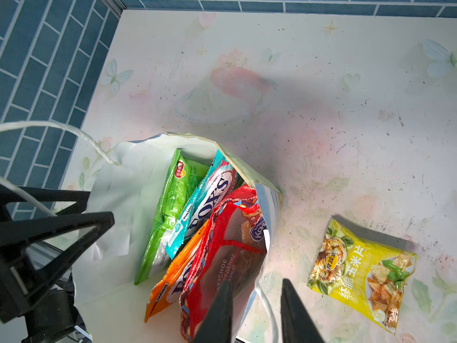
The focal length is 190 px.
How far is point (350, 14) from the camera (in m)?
0.465
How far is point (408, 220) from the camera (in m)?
0.358
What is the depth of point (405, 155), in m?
0.380
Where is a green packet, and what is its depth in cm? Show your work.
Location: (186, 173)
Edges: (138, 283), (191, 160)
Span in pixels = √((191 - 138)² + (283 - 160)²) = 134 px
Physical span ≈ 16.6 cm
Depth = focal length × physical span / span in pixels = 190 × 16.6 / 134 = 23.5 cm
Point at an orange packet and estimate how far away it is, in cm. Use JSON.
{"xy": [167, 289], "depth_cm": 22.8}
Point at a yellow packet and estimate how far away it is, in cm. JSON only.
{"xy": [362, 270], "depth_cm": 33.3}
